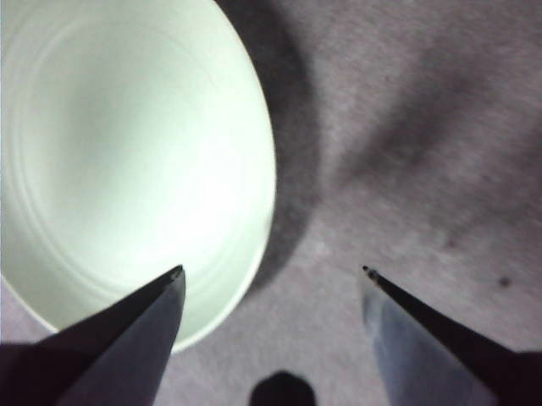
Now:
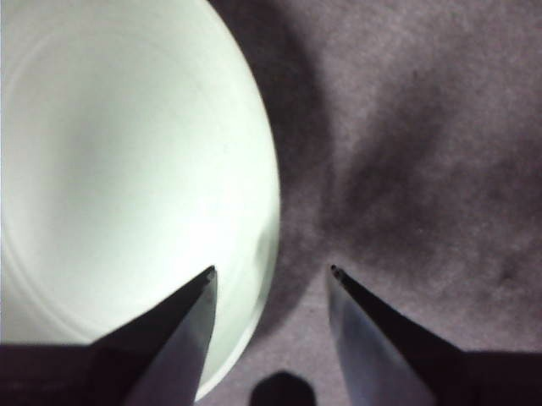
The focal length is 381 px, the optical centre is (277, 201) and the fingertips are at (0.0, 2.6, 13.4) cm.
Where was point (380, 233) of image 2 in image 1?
[355, 207]
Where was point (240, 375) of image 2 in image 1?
[235, 322]
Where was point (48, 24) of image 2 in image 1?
[75, 12]
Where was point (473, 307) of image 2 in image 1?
[424, 268]
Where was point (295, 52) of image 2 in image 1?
[291, 53]
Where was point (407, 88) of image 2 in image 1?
[380, 89]
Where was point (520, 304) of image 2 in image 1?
[460, 267]
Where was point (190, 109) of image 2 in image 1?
[201, 95]
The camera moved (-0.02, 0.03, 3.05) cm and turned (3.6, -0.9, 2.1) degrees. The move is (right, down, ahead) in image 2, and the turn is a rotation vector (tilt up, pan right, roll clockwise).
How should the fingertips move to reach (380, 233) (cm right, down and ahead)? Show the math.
In image 1: (355, 207)
Lens distortion: small
Without the rotation = (355, 207) rotated by (-3.6, 0.9, -2.1) degrees = (362, 228)
Disparity in x = 362 - 380 = -18 px
Pixels from centre = 362 - 277 = 85 px
Depth = (focal length * move right - pixels from centre * move ahead) / disparity = (381 * (-0.02) - 85 * 3.05) / (-18) = (-7.62 - 259.25) / (-18) = -266.87 / (-18) = 14.8 cm
Right of the camera = (x - centre x) * depth / focal length = (380 - 277) * 14.8 / 381 = 4.0 cm
Down from the camera = (y - centre y) * depth / focal length = (233 - 201) * 14.8 / 381 = 1.2 cm
Offset = (right, down, depth) - fingertips = (4.0, 1.2, 14.8) - (0.0, 2.6, 13.4) = (4.0, -1.4, 1.4) cm
Between the fingers? no
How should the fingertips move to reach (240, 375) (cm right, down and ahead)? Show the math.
In image 1: (235, 322)
Lens distortion: small
Without the rotation = (235, 322) rotated by (-3.6, 0.9, -2.1) degrees = (245, 350)
Disparity in y = 350 - 375 = -25 px
Pixels from centre = 350 - 201 = 149 px
Depth = (focal length * move down - pixels from centre * move ahead) / disparity = (381 * 0.03 - 149 * 3.05) / (-25) = (11.43 - 454.45) / (-25) = -443.02 / (-25) = 17.7 cm
Right of the camera = (x - centre x) * depth / focal length = (240 - 277) * 17.7 / 381 = -1.7 cm
Down from the camera = (y - centre y) * depth / focal length = (375 - 201) * 17.7 / 381 = 8.1 cm
Offset = (right, down, depth) - fingertips = (-1.7, 8.1, 17.7) - (0.0, 2.6, 13.4) = (-1.7, 5.5, 4.3) cm
Between the fingers? no
